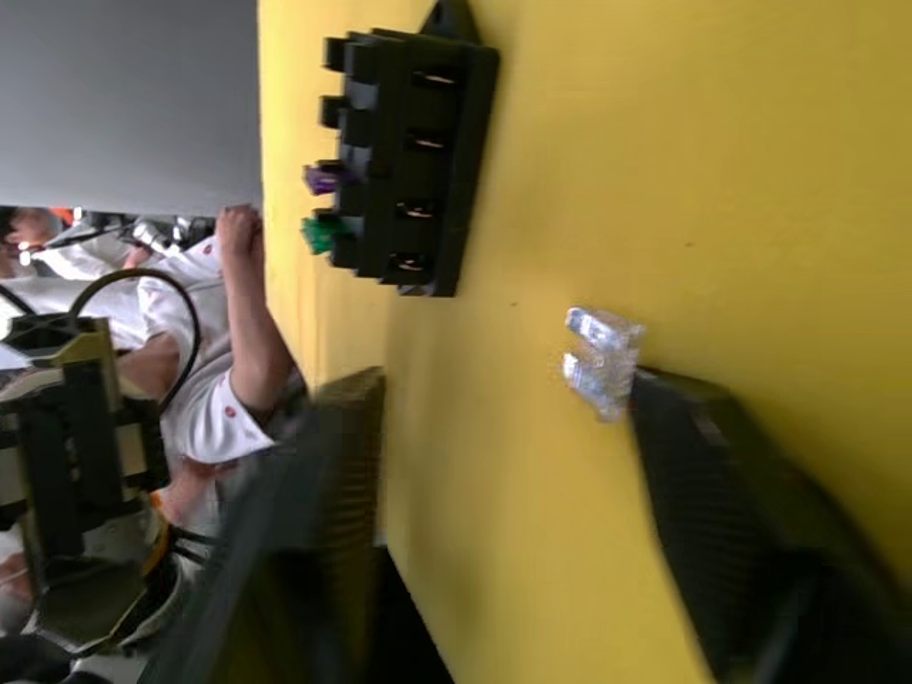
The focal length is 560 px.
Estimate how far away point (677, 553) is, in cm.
8.1
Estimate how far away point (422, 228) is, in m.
0.14
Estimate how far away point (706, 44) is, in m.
0.08
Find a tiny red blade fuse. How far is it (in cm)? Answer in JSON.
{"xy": [600, 371], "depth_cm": 10.0}
